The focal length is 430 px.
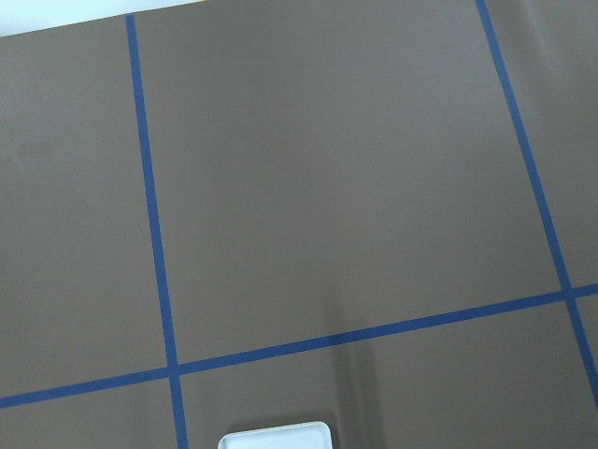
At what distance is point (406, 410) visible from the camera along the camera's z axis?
0.417 metres

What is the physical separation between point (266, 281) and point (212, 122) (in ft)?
0.603

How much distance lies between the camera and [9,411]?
423 millimetres

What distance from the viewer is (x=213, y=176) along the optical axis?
0.465 metres

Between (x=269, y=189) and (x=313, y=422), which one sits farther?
(x=269, y=189)

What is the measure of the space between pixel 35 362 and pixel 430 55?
1.730ft

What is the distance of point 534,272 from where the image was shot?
440 mm

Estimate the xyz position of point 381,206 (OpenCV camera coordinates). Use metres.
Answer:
(0.086, -0.022, 0.456)

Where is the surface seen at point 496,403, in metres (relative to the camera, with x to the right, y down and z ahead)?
(0.189, 0.170, 0.417)

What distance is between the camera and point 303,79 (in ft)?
1.589

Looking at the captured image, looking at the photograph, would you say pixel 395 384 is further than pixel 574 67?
No

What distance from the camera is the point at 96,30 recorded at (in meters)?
0.499

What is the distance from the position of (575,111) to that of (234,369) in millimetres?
452

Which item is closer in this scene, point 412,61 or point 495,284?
point 495,284

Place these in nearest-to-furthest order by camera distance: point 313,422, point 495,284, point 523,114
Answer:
point 313,422 < point 495,284 < point 523,114

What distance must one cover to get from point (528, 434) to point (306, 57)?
448mm

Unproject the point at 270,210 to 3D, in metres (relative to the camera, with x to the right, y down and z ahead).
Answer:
(-0.030, -0.017, 0.457)

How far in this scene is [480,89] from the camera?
47.9 centimetres

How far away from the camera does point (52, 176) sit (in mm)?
468

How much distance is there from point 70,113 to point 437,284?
0.436 meters

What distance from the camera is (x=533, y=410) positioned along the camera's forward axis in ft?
1.361

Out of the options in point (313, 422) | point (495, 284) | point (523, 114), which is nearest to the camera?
point (313, 422)

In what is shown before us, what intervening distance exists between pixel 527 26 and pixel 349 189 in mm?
281
